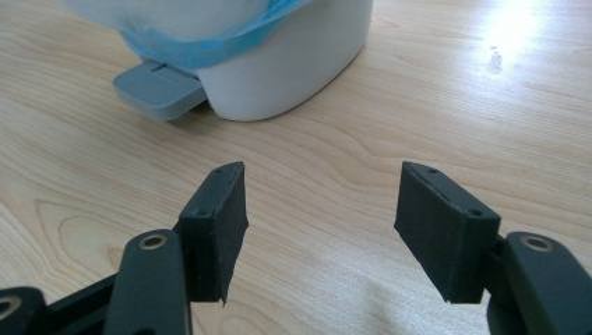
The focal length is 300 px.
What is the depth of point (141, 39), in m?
0.186
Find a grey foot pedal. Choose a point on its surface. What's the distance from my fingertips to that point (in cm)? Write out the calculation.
Where the fingertips would meet: pixel (319, 184), depth ≈ 11.2 cm
Grey foot pedal: pixel (155, 87), depth ≈ 20.1 cm
Ahead = object depth − fingertip depth = 20.1 − 11.2 = 8.9 cm
Right of the fingertips ≈ -10.2 cm
Down from the fingertips ≈ -6.0 cm
Total distance = √(ahead² + right² + down²) = √(8.9² + (-10.2)² + (-6.0)²) = 14.8 cm
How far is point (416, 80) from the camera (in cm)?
22.7
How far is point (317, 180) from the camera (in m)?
0.177
